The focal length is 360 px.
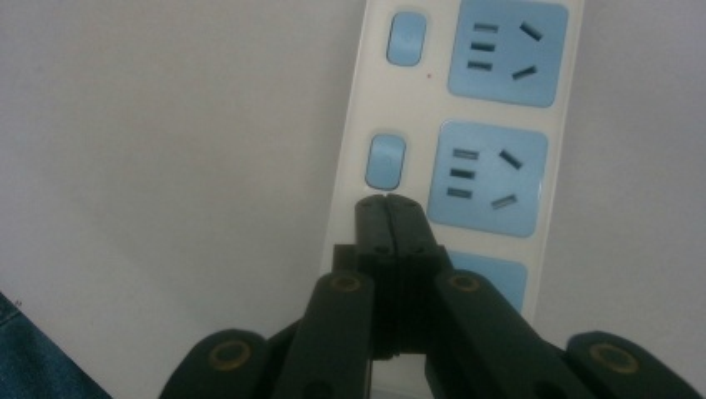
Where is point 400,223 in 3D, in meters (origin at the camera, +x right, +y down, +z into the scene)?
(0.011, 0.006, 0.085)

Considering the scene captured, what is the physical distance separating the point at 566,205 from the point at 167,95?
0.172m

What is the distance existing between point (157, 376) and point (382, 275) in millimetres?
134

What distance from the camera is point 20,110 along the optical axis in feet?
0.537

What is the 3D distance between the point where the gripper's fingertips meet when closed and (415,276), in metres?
0.038

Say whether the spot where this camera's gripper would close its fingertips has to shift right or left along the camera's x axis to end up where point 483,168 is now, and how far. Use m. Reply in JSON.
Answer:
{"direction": "right", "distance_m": 0.033}

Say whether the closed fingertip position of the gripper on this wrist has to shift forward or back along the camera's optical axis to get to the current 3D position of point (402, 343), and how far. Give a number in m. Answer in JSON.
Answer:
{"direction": "back", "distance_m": 0.034}

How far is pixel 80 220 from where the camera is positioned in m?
0.160

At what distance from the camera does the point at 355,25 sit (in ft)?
0.494

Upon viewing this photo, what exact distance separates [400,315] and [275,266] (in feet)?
0.279

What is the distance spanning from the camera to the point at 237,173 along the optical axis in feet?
0.503

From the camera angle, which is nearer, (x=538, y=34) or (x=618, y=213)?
(x=538, y=34)

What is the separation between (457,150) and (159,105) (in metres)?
0.128

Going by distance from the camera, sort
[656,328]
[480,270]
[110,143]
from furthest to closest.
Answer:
[110,143], [656,328], [480,270]

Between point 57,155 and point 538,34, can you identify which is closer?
point 538,34

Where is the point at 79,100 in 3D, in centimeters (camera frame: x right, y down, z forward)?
(-12.3, -4.4, 16.1)

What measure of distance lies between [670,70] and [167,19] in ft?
0.681

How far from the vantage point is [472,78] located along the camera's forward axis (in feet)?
0.385

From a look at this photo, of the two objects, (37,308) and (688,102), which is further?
(37,308)

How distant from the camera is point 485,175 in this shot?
116 millimetres

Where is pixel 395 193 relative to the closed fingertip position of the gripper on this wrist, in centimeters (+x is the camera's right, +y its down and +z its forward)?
(0.5, -0.8, 0.6)

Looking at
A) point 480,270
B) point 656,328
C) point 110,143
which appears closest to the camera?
point 480,270

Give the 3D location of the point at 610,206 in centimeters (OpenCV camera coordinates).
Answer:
(10.0, 0.3, 14.0)

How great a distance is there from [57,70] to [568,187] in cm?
22.6

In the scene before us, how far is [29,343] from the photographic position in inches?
6.38

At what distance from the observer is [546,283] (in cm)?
14.1

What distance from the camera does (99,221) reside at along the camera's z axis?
159mm
